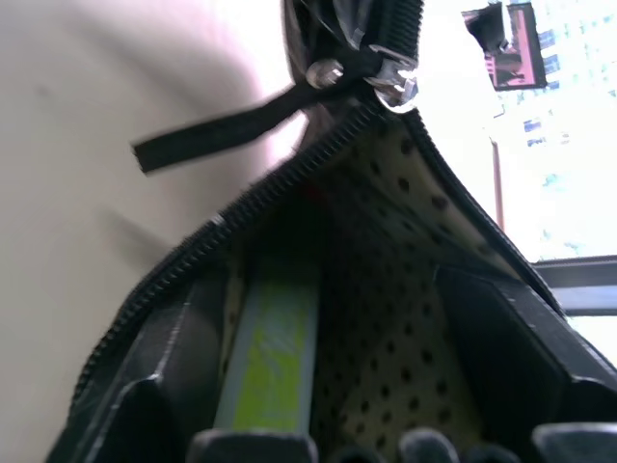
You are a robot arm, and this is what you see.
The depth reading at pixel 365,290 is 4.3 inches.
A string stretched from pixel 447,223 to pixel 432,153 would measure 0.6 inches.
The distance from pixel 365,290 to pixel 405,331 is 0.7 inches.
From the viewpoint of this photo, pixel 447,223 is 3.0 inches away.
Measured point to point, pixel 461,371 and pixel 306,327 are 1.4 inches apart.
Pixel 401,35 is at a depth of 2.8 inches.
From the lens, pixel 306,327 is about 3.6 inches away.
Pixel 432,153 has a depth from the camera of 2.7 inches.
